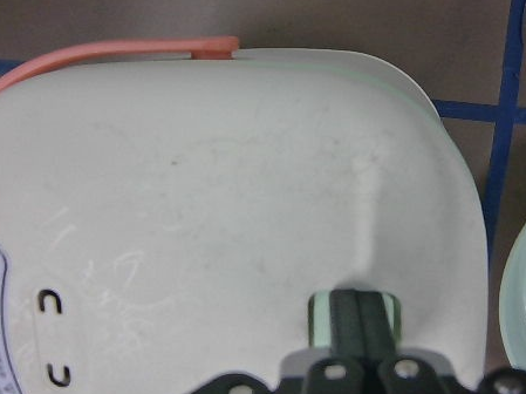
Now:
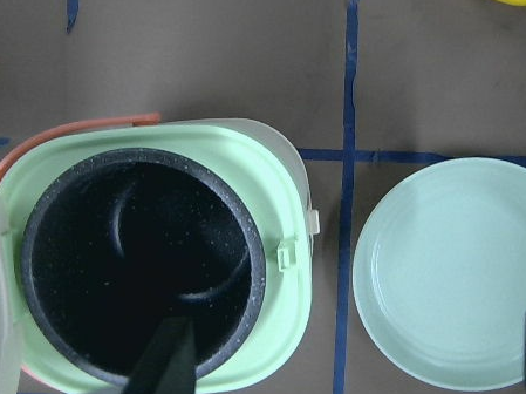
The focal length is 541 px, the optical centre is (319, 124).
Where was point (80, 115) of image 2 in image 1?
[121, 34]
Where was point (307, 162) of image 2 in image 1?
[445, 121]
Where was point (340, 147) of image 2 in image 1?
[493, 101]
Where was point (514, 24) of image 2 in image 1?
out of view
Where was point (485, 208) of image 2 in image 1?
out of view
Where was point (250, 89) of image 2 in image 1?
[363, 6]
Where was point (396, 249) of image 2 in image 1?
out of view
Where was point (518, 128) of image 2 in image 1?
out of view
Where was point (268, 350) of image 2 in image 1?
out of view
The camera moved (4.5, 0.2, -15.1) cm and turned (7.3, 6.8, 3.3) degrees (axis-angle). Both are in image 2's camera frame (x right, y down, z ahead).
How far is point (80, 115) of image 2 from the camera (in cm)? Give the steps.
In image 1: (121, 34)
Lens distortion: small
With the camera's turn undone = (121, 34) rotated by (-7.3, -6.8, -3.3) degrees = (44, 115)
Shift in x = 44 − 80 = -36 px
Pixels from centre = 44 − 319 = -275 px
Depth = (focal length × move right − pixels from centre × move ahead) / shift = (541 × 4.5 − (-275) × (-15.1)) / (-36) = (2434.5 − 4152.5) / (-36) = -1718 / (-36) = 47.7 cm
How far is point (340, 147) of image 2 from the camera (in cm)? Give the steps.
In image 1: (493, 101)
Lens distortion: small
With the camera's turn undone = (493, 101) rotated by (-7.3, -6.8, -3.3) degrees = (425, 162)
Shift in x = 425 − 340 = 85 px
Pixels from centre = 425 − 319 = 106 px
Depth = (focal length × move right − pixels from centre × move ahead) / shift = (541 × 4.5 − 106 × (-15.1)) / 85 = (2434.5 − (-1600.6)) / 85 = 4035.1 / 85 = 47.5 cm
